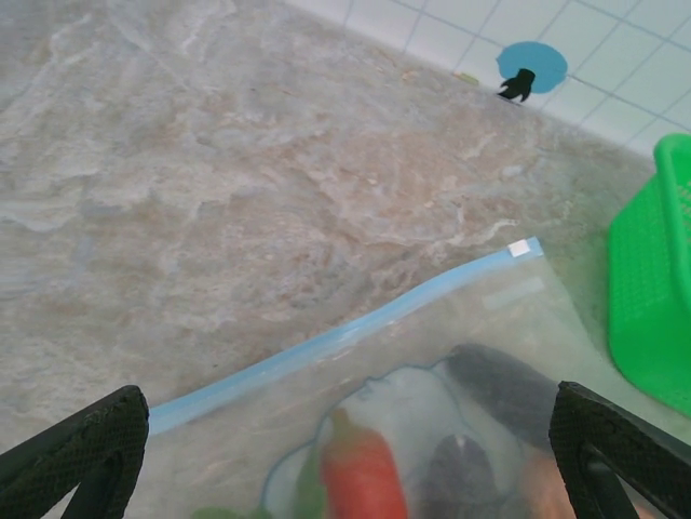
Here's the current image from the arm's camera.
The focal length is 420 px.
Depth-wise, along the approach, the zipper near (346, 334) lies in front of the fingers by 6.2 inches.
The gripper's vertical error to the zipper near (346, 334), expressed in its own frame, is 3.9 inches down.
